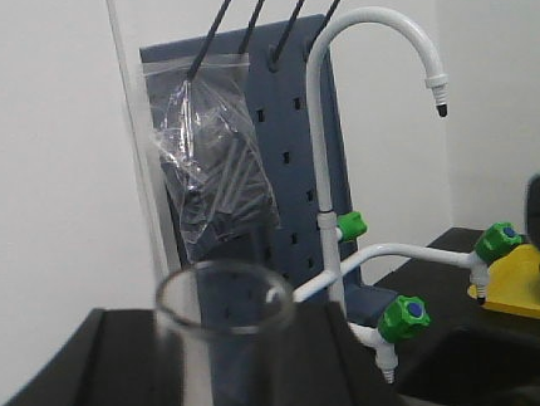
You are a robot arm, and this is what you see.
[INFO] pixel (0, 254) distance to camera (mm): 692
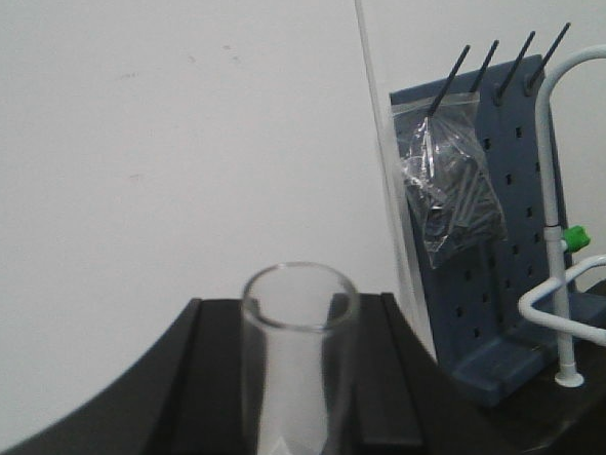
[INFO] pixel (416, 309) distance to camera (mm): 916
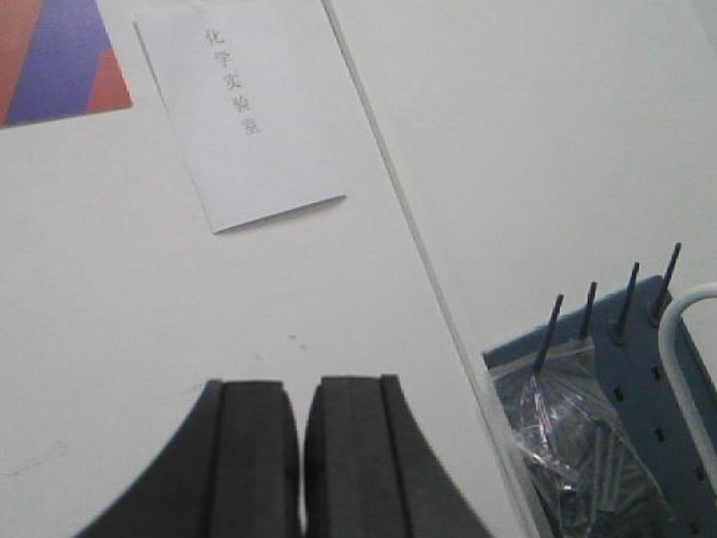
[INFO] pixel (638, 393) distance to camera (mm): 1158
